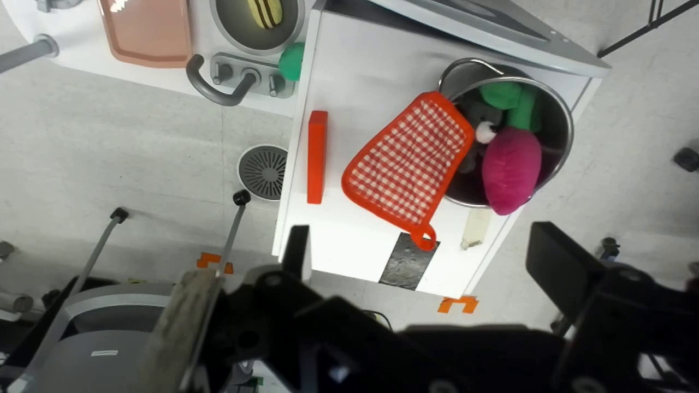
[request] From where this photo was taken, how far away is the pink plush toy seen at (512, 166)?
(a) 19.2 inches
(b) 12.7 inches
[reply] b
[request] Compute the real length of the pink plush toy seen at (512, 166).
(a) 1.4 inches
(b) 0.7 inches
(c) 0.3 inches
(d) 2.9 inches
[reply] d
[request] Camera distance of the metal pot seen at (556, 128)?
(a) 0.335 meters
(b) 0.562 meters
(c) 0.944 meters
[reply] a
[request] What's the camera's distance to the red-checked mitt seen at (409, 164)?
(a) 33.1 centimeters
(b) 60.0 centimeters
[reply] a
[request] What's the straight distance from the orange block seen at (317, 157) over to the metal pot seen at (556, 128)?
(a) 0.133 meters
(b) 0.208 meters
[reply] b
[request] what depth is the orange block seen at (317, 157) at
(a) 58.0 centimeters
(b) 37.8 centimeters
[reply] b
